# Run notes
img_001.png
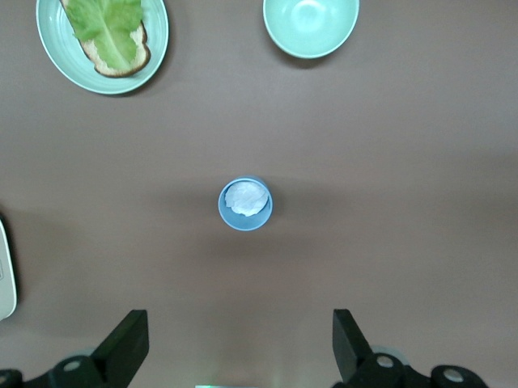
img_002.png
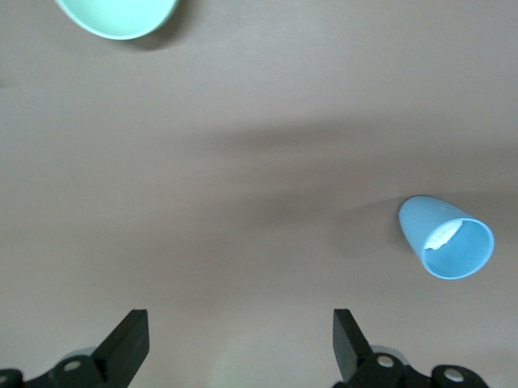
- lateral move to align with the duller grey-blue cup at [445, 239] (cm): right: 25.2
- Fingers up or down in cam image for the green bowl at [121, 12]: up
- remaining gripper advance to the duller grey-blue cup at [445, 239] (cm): 24.6
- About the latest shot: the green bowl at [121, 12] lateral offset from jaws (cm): left: 14.5
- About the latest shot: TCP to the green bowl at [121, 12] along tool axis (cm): 20.4
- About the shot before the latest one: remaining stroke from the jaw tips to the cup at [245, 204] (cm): 37.8
